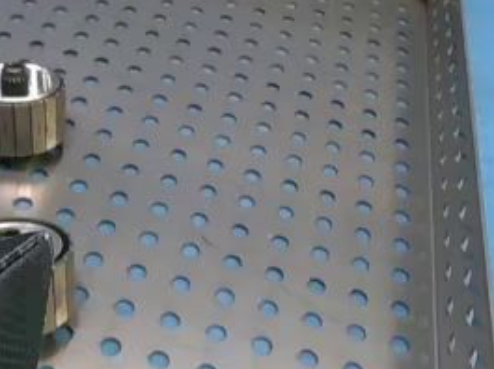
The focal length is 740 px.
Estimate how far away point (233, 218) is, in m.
0.27
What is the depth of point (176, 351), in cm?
22.6
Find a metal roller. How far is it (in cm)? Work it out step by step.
Position in the image: (12, 97)
Opposite edges: (14, 62), (14, 157)
Size in the image = 157 - 62 = 95 px
Physical size: about 3.4 cm
Distance = focal length * physical size / size in the image = 740 * 3.4 / 95 = 26.5 cm
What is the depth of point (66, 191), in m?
0.27
